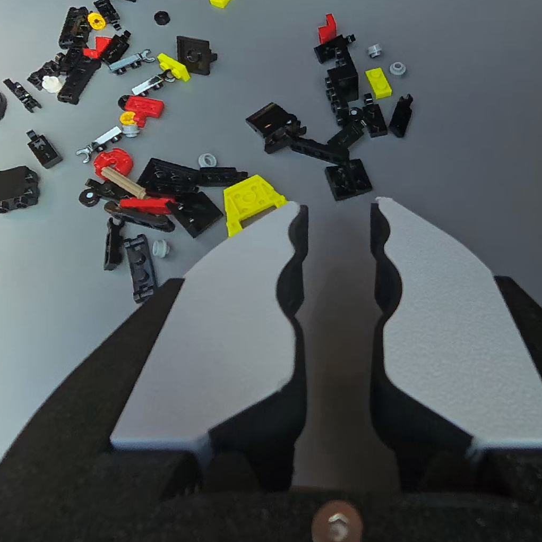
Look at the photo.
From where the picture was taken, the point at column 17, row 8 is about 0.258 m away.
The camera depth at the point at column 146, row 186 is 0.197 m.
Looking through the camera, the point at column 332, row 292 is about 0.169 m away.
The z-distance from the camera to the point at column 150, row 166 is 0.199 m.
The direct distance between the point at column 314, row 278 and the point at column 527, row 96 works out to 0.136 m.
The point at column 314, row 278 appears at a camera distance of 0.172 m.
Seen from the camera, the point at column 337, row 40 lies at a depth of 0.203 m.
